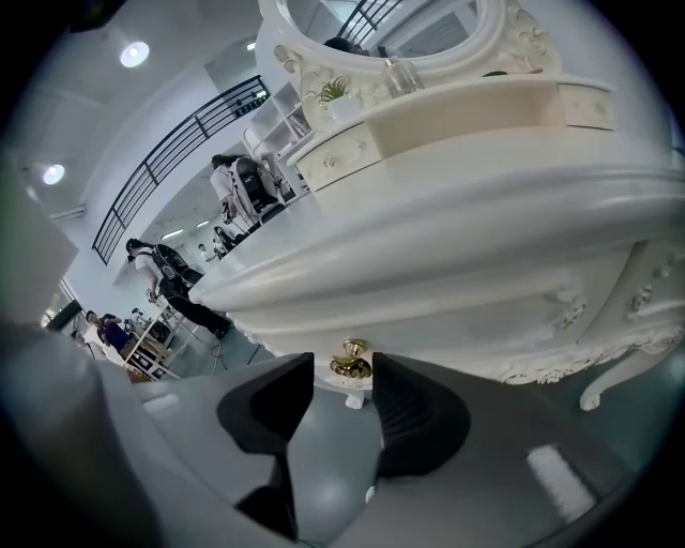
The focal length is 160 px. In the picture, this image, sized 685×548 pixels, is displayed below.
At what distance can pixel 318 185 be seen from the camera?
329mm

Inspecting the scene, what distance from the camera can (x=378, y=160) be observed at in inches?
10.35

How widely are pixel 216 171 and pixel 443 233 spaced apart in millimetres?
1602

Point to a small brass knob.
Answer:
(350,360)

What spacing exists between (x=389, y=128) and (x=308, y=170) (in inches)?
7.10

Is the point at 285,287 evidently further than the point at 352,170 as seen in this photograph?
No

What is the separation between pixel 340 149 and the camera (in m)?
0.258

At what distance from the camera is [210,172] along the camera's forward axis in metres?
2.539

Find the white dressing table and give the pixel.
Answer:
(460,203)

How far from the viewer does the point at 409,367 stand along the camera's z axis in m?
0.071

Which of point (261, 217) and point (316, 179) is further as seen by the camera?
point (261, 217)

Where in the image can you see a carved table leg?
(617, 375)

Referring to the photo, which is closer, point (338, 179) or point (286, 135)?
point (338, 179)

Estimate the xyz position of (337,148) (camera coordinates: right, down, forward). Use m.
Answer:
(-0.009, -0.226, 0.258)

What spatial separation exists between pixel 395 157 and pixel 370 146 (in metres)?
0.054

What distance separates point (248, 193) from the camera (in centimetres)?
112.7

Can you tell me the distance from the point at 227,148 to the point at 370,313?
3962mm

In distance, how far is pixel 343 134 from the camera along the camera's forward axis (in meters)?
0.239

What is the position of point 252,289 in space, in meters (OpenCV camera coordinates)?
(-0.046, 0.010, 0.076)

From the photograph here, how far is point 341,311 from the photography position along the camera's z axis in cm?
8.7
